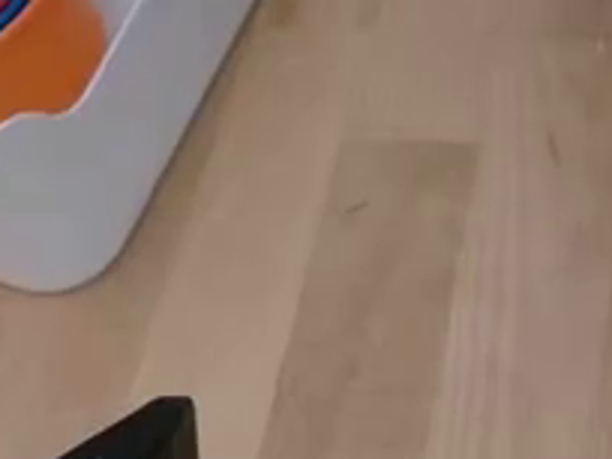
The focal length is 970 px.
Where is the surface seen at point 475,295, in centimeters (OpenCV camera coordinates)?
(5.1, 2.0, 28.7)

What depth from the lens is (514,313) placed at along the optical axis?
0.28m

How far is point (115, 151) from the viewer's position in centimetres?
30.9

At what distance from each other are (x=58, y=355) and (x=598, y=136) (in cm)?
18.6

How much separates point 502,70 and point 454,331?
10.1cm

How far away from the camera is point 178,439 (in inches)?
3.79

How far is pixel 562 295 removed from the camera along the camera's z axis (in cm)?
27.9

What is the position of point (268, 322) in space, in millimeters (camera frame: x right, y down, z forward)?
(-11, 29, 300)

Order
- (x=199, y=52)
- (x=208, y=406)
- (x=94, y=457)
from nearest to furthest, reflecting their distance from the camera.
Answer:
(x=94, y=457) → (x=208, y=406) → (x=199, y=52)

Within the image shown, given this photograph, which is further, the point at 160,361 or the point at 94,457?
the point at 160,361

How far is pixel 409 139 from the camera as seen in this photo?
0.33 m

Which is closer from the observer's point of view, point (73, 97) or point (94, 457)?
point (94, 457)

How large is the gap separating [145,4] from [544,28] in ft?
0.45

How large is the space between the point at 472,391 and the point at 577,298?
0.04 metres

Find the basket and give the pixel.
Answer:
(136, 7)

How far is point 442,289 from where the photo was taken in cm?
29.0

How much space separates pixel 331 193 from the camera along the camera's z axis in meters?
0.32

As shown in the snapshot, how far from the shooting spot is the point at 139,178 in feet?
1.07
